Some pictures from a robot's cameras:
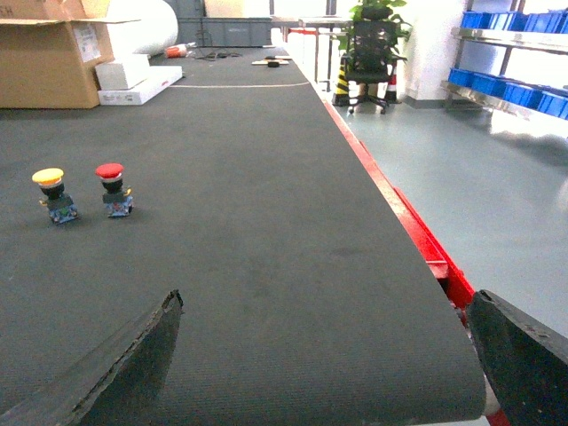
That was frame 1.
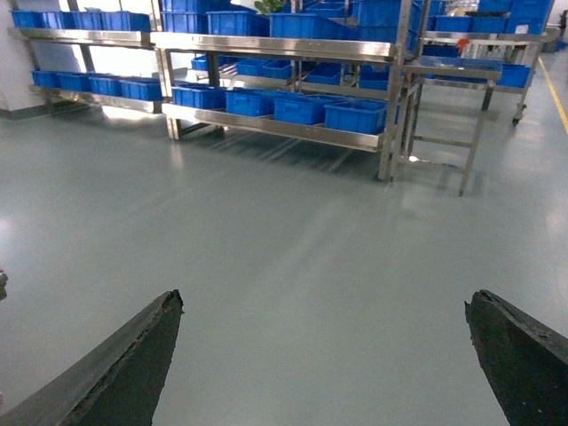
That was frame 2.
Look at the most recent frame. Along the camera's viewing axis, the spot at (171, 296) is 9.5 cm out.
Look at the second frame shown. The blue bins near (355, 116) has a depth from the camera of 229.4 cm.
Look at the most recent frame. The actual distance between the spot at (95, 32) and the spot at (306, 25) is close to 191.6 cm.
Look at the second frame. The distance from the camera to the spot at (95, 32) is 296.0 cm.
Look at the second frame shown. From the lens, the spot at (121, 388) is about 7.1 cm away.
